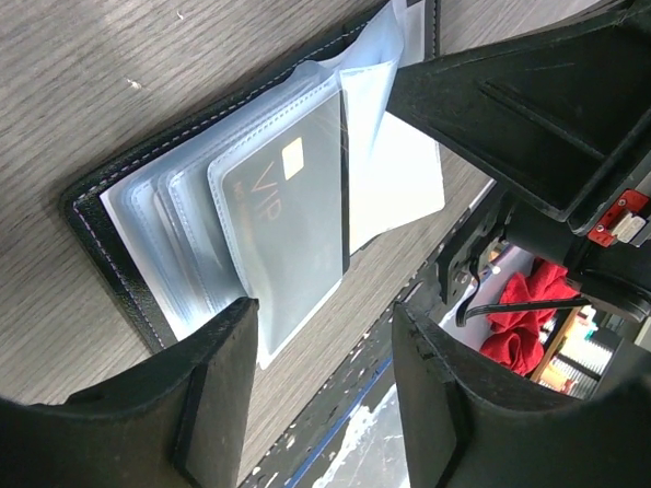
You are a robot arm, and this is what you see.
Would the point at (x=576, y=60) be farther from the viewpoint than the point at (x=80, y=287)? Answer: Yes.
Would the point at (x=428, y=25) be farther from the viewpoint than the point at (x=595, y=146)? Answer: Yes.
Would the point at (x=118, y=245) be farther from the viewpoint than the point at (x=476, y=385)? Answer: Yes.
need distance the point at (x=428, y=25) to the point at (x=576, y=60)
Give it in inches. Tell me briefly. Answer: 2.6 inches
the depth at the point at (x=430, y=36)? Give it in inches. Tell me briefly. Answer: It's about 7.7 inches away.
